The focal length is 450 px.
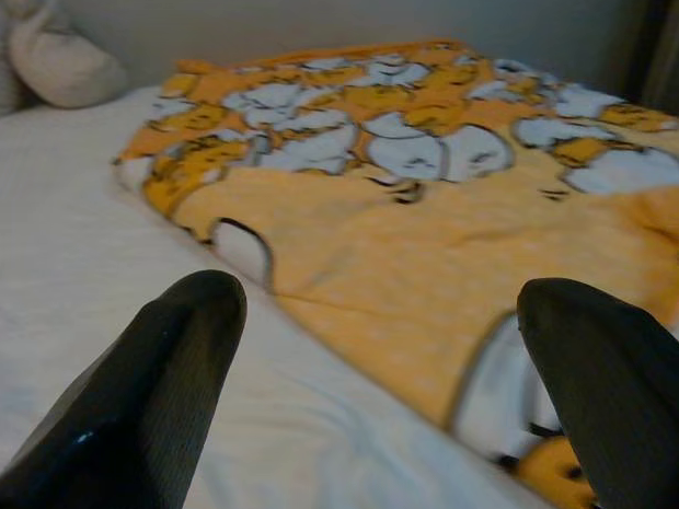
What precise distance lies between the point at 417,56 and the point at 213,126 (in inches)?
20.83

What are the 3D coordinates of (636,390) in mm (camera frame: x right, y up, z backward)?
(43, -20, -63)

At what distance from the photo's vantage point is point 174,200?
503mm

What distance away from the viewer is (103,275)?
442mm

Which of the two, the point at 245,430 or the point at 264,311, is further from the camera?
the point at 264,311

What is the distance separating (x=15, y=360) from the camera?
1.164ft

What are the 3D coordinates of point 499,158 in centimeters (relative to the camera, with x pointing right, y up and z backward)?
(20.3, 12.2, -55.6)

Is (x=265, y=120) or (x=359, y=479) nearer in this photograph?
(x=359, y=479)

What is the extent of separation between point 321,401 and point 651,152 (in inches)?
19.58

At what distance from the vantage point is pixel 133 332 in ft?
0.232

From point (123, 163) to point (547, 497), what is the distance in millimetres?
611

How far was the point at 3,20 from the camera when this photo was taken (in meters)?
0.898

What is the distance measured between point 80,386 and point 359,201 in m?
0.414

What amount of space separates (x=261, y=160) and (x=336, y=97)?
0.912 feet

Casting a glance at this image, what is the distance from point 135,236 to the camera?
1.628ft

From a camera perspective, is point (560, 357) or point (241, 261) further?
point (241, 261)

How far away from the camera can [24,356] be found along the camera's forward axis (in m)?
0.359

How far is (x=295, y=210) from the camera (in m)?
0.446

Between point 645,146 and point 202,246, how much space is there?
0.542 meters

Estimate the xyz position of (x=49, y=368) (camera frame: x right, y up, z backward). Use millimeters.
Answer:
(-224, -88, -345)

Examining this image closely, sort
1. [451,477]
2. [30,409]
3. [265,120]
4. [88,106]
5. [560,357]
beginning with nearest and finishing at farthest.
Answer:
[560,357], [451,477], [30,409], [265,120], [88,106]

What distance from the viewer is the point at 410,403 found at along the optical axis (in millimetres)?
287

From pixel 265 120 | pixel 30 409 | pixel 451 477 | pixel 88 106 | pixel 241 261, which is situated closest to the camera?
pixel 451 477
